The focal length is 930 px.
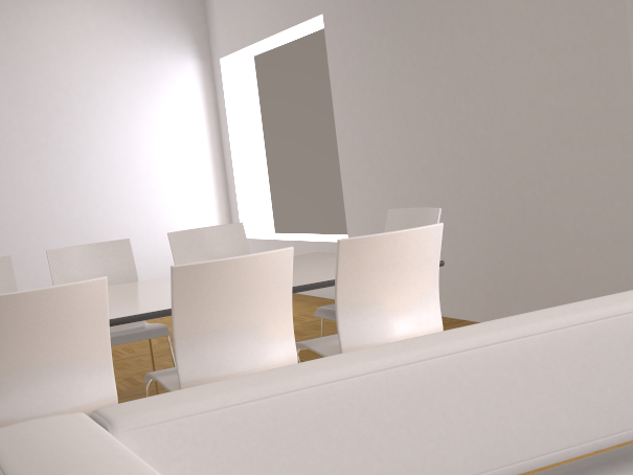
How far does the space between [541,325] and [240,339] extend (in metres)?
1.69

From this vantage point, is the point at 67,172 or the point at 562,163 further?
the point at 67,172

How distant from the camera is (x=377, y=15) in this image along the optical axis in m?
7.07

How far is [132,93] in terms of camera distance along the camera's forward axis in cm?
965

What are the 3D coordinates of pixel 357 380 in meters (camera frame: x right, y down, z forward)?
(0.07, 0.25, 1.62)

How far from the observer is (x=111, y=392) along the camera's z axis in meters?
3.15

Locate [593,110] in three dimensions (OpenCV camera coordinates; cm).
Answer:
(154, -71, 530)

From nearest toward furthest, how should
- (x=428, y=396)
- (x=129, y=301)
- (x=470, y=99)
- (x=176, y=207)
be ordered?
(x=428, y=396), (x=129, y=301), (x=470, y=99), (x=176, y=207)

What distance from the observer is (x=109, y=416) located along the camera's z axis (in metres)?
1.47

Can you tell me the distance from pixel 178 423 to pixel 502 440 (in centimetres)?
62

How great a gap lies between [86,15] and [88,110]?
3.20 feet

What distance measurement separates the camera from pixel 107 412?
149 cm

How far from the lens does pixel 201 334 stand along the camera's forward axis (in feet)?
10.8

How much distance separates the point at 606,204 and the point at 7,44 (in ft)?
20.4

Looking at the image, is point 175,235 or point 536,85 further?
point 536,85

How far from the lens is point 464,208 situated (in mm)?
6462

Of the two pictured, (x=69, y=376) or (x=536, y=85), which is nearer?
(x=69, y=376)

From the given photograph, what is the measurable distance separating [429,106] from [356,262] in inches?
132

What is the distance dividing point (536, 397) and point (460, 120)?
15.6 ft

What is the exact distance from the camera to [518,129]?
5.86 metres

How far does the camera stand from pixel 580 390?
1814 millimetres

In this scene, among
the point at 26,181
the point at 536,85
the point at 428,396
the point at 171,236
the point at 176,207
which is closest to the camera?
the point at 428,396

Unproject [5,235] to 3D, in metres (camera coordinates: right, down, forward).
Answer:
(-3.10, -0.02, 9.06)
